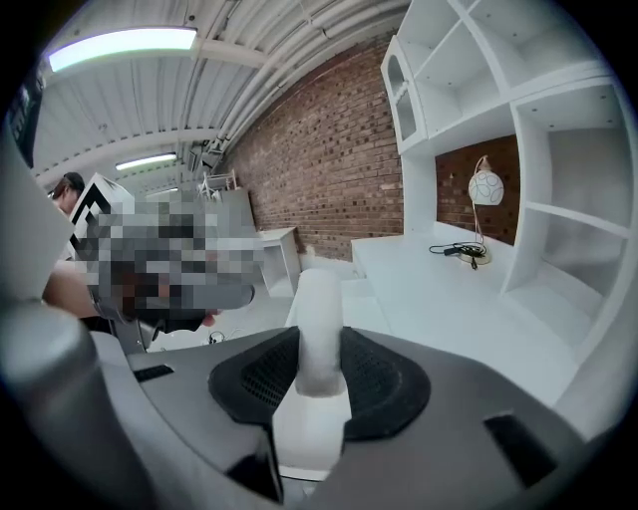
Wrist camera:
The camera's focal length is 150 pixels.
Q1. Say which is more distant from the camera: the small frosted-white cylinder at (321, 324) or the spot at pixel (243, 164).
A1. spot at pixel (243, 164)

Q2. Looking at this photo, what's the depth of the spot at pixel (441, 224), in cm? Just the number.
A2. 80.8

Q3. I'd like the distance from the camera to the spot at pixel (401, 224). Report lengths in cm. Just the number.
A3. 114.2

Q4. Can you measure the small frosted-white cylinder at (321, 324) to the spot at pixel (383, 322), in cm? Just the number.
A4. 44.5

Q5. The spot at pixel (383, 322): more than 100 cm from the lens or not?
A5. nope

